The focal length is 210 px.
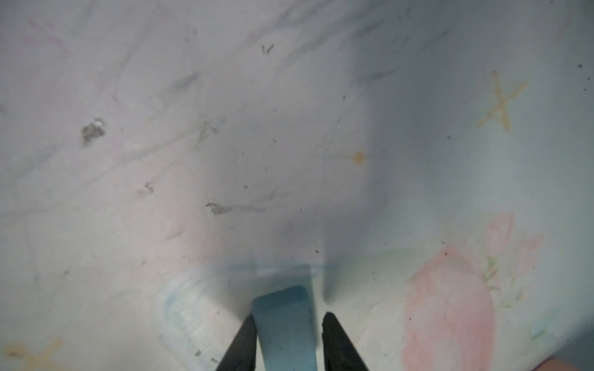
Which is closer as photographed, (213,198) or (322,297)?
(213,198)

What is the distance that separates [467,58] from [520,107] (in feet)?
0.137

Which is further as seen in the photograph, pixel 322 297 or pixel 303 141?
pixel 322 297

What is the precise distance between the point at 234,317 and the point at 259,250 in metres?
0.031

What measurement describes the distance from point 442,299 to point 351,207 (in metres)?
0.089

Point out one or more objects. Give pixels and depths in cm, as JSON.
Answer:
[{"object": "bench", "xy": [290, 128], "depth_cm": 7.7}, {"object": "blue eraser", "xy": [285, 331], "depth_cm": 8.4}]

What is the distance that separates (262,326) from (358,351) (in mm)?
69

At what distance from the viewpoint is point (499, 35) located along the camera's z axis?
0.286ft

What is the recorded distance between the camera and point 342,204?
0.090 metres

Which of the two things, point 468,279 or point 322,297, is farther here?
point 468,279

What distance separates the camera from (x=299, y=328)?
3.37 inches

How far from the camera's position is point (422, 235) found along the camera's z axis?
0.106 metres

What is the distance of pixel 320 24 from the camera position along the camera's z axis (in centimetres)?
7.0

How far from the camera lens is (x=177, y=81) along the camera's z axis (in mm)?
64

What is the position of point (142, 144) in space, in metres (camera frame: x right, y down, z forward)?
(-0.047, -0.016, 0.067)

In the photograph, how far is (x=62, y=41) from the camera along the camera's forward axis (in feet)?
0.183

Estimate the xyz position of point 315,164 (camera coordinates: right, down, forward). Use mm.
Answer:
(10, -13, 83)

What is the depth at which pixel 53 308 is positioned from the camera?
7.3 cm
